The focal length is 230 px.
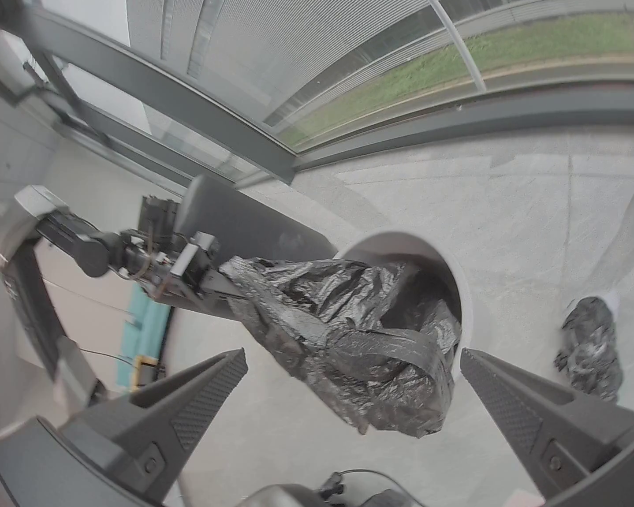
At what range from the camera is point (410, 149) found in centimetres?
60.6

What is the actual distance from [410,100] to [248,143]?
2.615 feet

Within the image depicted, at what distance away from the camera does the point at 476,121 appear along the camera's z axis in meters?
0.398

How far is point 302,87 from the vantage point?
647 millimetres

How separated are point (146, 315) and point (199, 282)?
394.9 cm

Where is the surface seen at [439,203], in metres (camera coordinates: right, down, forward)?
(0.285, -0.116, 0.476)

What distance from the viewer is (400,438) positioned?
0.370 metres

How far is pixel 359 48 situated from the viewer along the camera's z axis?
1.389 feet

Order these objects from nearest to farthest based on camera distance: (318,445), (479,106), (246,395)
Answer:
1. (479,106)
2. (318,445)
3. (246,395)

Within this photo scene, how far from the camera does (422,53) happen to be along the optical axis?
36.4cm

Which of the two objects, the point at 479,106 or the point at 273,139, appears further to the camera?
the point at 273,139

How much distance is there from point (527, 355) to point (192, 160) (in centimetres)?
279.4

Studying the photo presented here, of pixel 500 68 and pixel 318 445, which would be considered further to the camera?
pixel 318 445

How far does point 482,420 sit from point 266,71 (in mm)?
1051

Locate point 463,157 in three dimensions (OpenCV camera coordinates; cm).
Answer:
(35.3, -23.4, 45.4)

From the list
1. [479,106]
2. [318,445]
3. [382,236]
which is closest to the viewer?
[382,236]

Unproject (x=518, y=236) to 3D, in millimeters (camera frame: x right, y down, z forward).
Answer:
(364, -25, 316)

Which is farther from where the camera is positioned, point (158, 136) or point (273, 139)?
point (158, 136)

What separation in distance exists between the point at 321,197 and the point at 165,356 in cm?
391.6

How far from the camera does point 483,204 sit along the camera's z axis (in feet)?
1.274

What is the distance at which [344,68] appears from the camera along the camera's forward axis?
1.666ft

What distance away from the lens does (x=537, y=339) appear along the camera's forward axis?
0.815ft

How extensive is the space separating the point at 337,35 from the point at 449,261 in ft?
1.897
